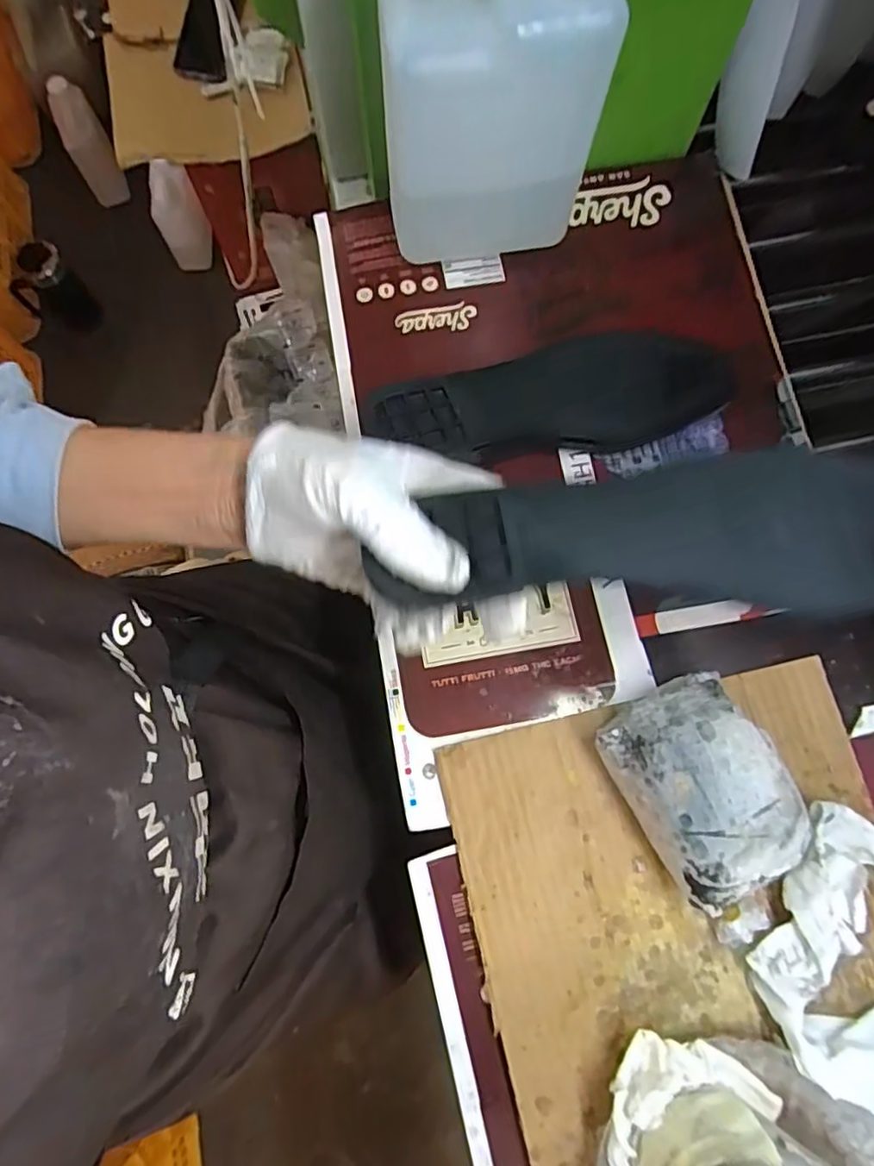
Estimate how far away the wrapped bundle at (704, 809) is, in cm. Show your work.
Edges: (647, 694), (767, 886)
Physical span ~ 12.9 cm
Span in the image = sqrt((767 - 647)**2 + (886 - 694)**2) = 226 px
Focal length ~ 630 px
Distance from the camera = focal length * physical span / span in the image = 630 * 12.9 / 226 = 36.0 cm
